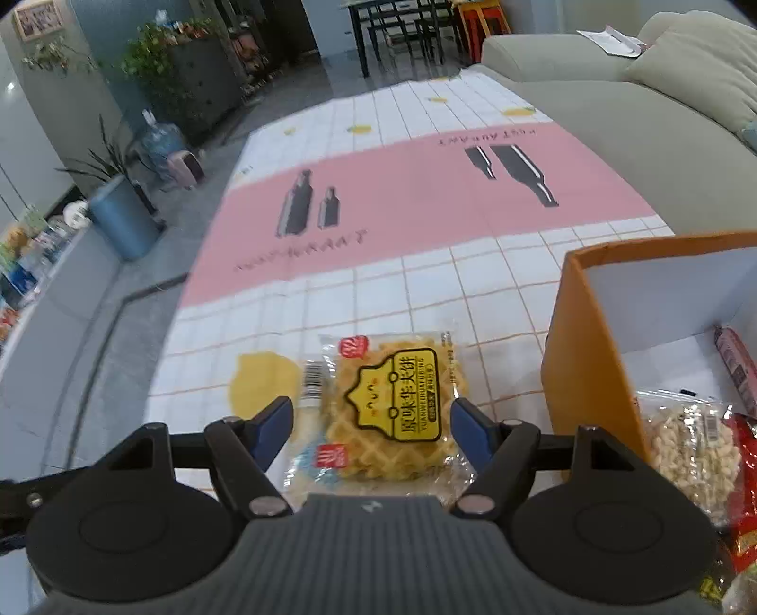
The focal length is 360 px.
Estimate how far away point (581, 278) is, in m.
0.136
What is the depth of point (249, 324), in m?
0.336
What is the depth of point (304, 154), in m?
0.583
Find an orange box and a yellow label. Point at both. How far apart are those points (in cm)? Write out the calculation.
Orange box: at (639, 308), depth ≈ 16.4 cm
Yellow label: at (392, 396), depth ≈ 19.1 cm
Difference in the image plane ≈ 15.2 cm
Depth difference = 19.1 - 16.4 = 2.7 cm
Total distance = √(difference in the image plane² + depth difference²) = √(15.2² + 2.7²) = 15.4 cm
